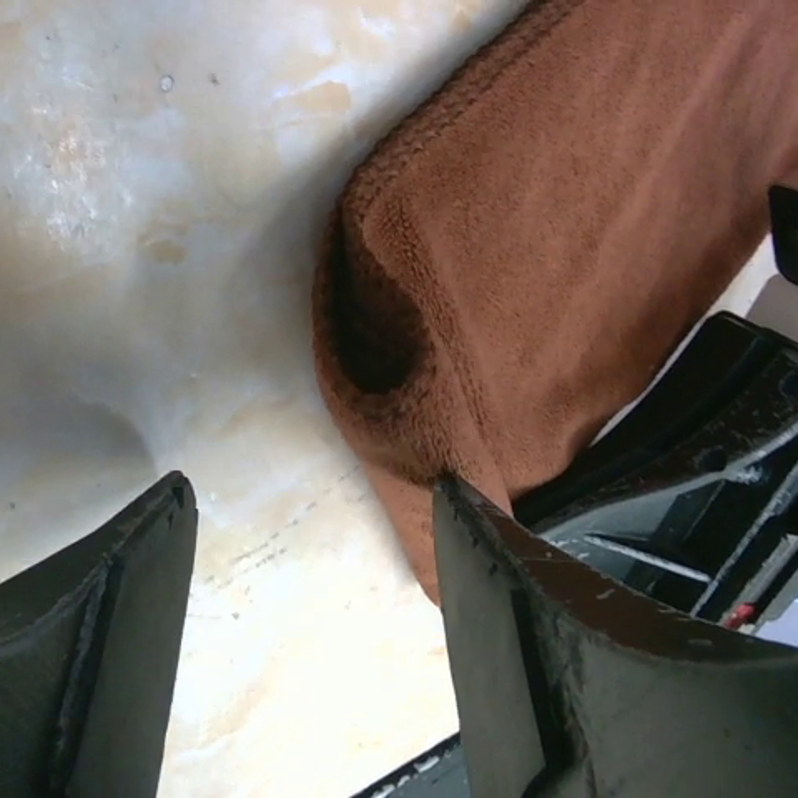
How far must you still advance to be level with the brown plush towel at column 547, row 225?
3.1 in.

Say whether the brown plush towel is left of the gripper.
No.

